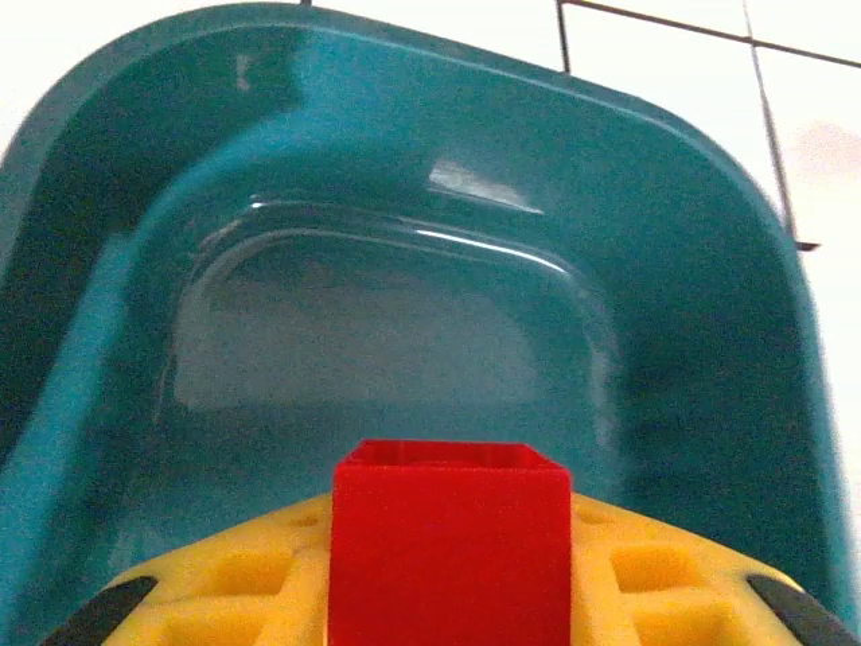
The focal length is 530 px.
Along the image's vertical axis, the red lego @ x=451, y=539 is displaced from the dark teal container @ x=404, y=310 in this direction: down.
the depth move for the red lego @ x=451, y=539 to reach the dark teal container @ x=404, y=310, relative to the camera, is farther
